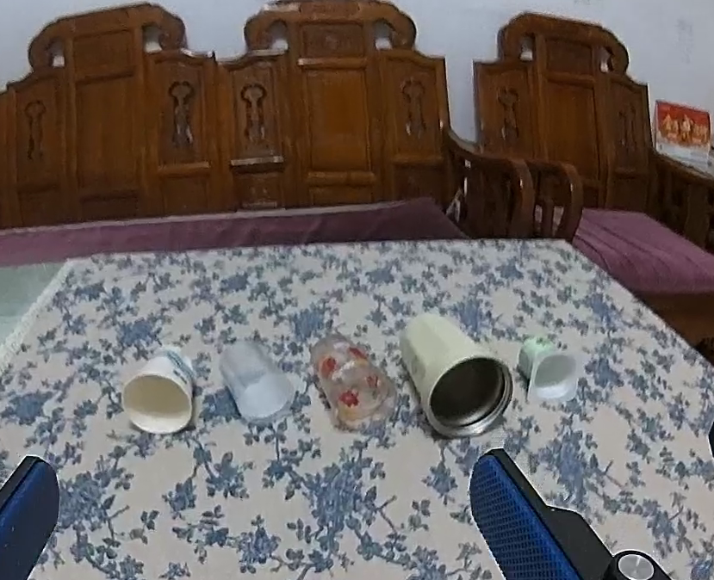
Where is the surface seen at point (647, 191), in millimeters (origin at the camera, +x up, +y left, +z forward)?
(357, -1065, 1694)

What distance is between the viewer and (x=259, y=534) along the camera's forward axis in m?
0.390

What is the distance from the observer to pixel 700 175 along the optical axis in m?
1.412

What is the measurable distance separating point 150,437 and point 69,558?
0.164 metres

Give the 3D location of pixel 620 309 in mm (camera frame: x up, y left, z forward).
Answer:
(-27, -427, 778)

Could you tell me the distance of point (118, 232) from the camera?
1.373 metres

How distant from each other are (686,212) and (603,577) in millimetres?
1799

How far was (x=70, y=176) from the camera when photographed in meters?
1.461

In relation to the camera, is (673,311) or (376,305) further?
(673,311)

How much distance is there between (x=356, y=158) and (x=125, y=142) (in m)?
0.712

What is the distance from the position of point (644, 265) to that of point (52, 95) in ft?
5.812

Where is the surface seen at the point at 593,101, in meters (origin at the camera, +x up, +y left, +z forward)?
(0.646, -0.844, 1.635)

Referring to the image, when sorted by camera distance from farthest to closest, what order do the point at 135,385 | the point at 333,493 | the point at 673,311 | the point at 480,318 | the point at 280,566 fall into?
the point at 673,311 > the point at 480,318 > the point at 135,385 > the point at 333,493 > the point at 280,566

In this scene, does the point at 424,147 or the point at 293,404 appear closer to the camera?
the point at 293,404

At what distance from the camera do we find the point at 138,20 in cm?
137.6

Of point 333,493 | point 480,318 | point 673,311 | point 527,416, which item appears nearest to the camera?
point 333,493

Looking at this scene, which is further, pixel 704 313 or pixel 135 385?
pixel 704 313

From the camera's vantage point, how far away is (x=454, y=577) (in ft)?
1.181

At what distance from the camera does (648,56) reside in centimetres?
162.5

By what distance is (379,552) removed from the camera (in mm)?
382

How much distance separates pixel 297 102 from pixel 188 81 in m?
0.341

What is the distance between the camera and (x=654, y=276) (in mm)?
1173

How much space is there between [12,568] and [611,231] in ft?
5.116
